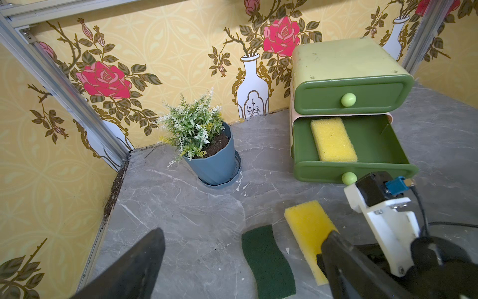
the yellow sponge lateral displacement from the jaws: right 184 millimetres
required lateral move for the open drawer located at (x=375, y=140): right
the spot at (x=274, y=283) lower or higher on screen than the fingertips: lower
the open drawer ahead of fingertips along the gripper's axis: 245 millimetres
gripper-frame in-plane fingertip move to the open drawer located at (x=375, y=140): right 275 millimetres; down 58 millimetres
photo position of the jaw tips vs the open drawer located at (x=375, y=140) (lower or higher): lower
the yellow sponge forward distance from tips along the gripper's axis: 235 millimetres
